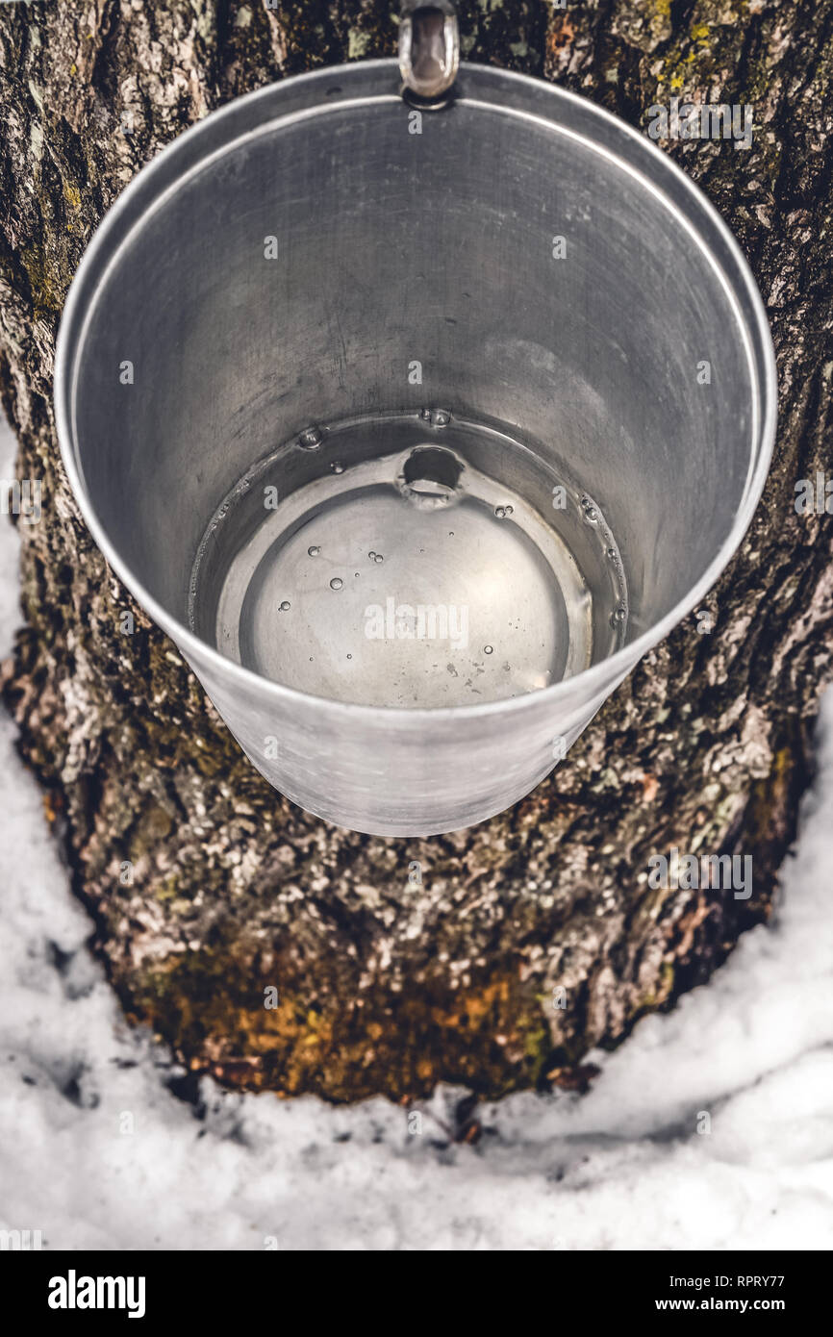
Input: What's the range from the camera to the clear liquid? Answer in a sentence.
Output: The estimated depth of the clear liquid from the camera is 67.3 cm.
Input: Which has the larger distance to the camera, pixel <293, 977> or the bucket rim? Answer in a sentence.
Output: Looking at pixel <293, 977> and the bucket rim, the one further back is pixel <293, 977>.
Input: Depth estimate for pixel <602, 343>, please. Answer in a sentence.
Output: The distance from the camera to pixel <602, 343> is 62.6 cm.
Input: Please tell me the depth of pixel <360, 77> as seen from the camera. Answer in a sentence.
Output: From the lens, pixel <360, 77> is about 54.7 cm away.
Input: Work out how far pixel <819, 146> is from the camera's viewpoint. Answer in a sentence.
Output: The camera is separated from pixel <819, 146> by 60.9 cm.
